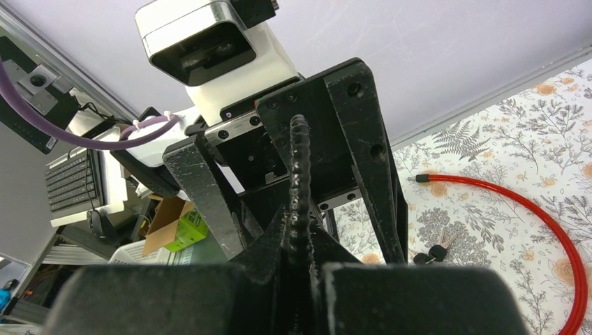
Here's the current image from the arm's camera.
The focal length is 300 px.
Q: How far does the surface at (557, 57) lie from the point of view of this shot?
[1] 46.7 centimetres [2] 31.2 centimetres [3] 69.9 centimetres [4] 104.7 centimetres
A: 3
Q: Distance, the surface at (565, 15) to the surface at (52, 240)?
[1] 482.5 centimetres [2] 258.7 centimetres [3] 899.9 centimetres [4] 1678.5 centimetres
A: 2
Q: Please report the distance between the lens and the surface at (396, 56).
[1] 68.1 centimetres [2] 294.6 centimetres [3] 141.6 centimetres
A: 1
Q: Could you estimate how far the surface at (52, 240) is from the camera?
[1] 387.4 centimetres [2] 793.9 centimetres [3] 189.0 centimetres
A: 3
